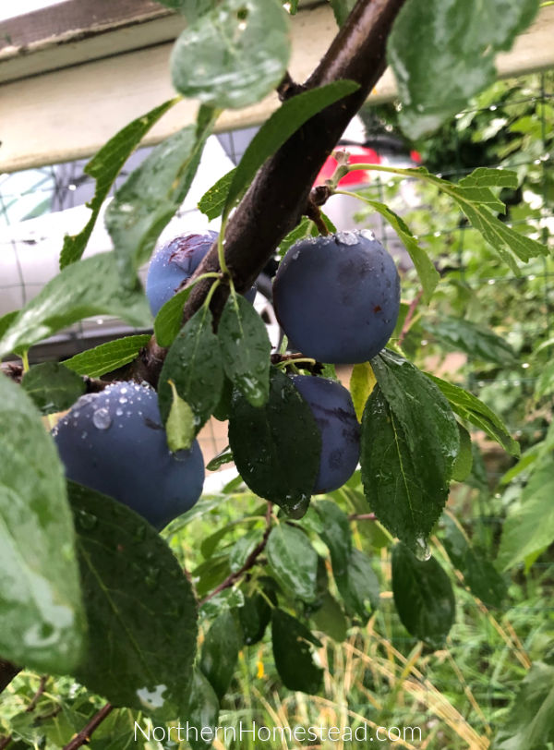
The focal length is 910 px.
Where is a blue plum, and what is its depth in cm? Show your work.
Pixel: (128, 453)
Endpoints: (73, 406), (191, 506)
Size in pixels = sqrt((191 - 73)**2 + (506 - 406)**2) = 155 px
True size ~ 4.0 cm
Depth = focal length * true size / size in pixels = 910 * 4.0 / 155 = 23.5 cm
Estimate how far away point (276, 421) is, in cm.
25.8
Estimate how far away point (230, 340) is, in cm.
23.1
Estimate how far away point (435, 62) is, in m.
0.178
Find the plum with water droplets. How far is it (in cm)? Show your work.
Pixel: (338, 296)
Endpoints: (333, 235), (342, 363)
Size in pixels = sqrt((342 - 333)**2 + (363 - 235)**2) = 128 px
True size ~ 3.7 cm
Depth = focal length * true size / size in pixels = 910 * 3.7 / 128 = 26.3 cm
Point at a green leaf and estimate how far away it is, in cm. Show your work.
Pixel: (133, 608)
Endpoints: (103, 495), (161, 715)
Size in pixels = sqrt((161 - 103)**2 + (715 - 495)**2) = 228 px
True size ~ 5.3 cm
Depth = focal length * true size / size in pixels = 910 * 5.3 / 228 = 21.2 cm
